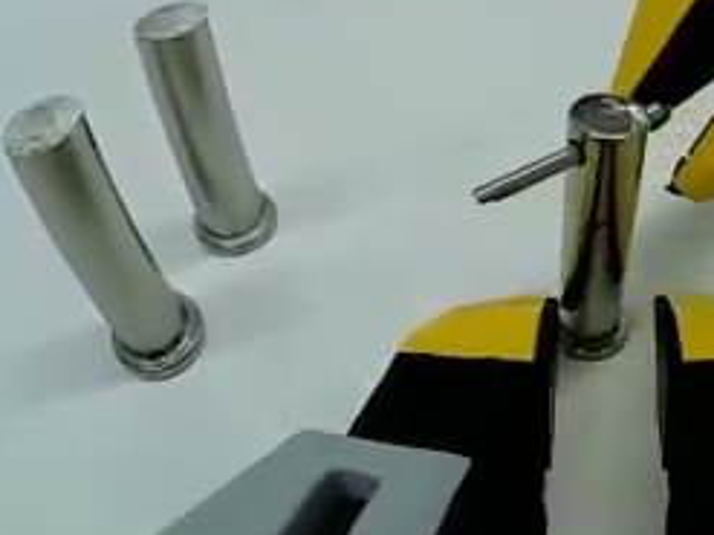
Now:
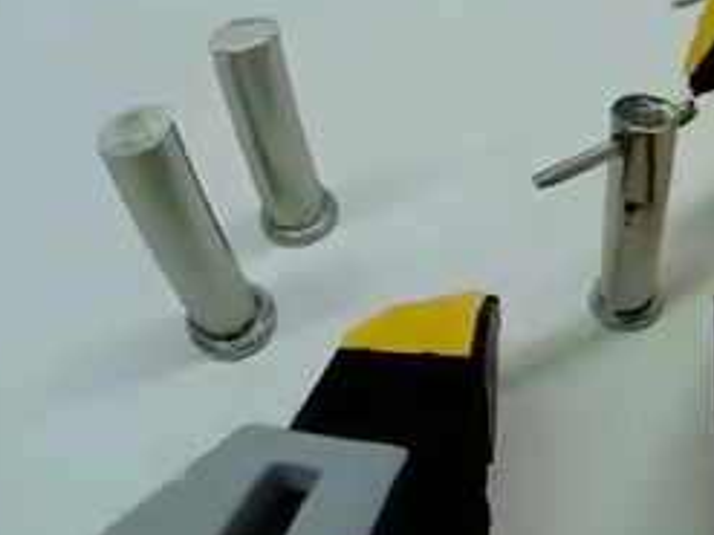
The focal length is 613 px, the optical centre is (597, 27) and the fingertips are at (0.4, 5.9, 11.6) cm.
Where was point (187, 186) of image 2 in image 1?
[100, 187]
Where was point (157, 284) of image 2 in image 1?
[76, 295]
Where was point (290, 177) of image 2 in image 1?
[223, 180]
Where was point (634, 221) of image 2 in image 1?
[596, 239]
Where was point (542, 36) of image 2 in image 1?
[503, 31]
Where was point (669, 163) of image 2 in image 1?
[635, 173]
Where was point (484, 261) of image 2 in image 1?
[431, 274]
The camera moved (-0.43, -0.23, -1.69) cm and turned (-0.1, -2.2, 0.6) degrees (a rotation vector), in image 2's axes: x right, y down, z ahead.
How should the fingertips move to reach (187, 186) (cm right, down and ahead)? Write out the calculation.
Same point in image 1: (100, 187)
Lens distortion: too large to triangulate
Depth ~ 10.8 cm
Right of the camera ~ -8.9 cm
Down from the camera ~ 3.5 cm
From the fingertips = (right, down, depth) - fingertips = (-8.9, 3.5, 10.8) - (0.4, 5.9, 11.6) = (-9.3, -2.4, -0.8) cm
Is that point where the fingertips would close? no
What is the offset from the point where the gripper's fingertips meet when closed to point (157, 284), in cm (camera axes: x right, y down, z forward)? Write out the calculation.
Same point in image 1: (76, 295)
Lens distortion: too large to triangulate
Depth ~ 13.2 cm
Right of the camera ~ -12.8 cm
Down from the camera ~ 7.5 cm
From the fingertips = (right, down, depth) - fingertips = (-12.8, 7.5, 13.2) - (0.4, 5.9, 11.6) = (-13.2, 1.6, 1.6) cm
Is that point where the fingertips would close? no
